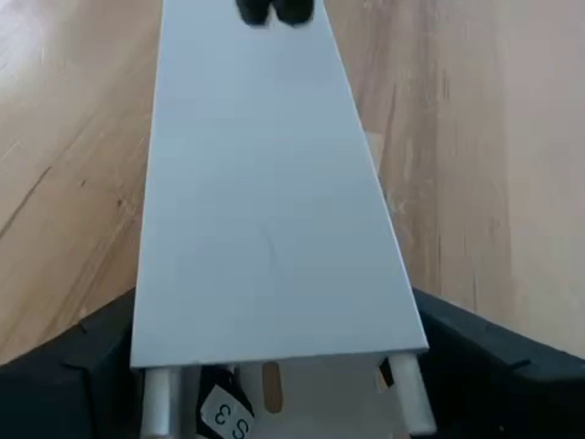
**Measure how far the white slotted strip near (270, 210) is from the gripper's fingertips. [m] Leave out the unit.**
0.031

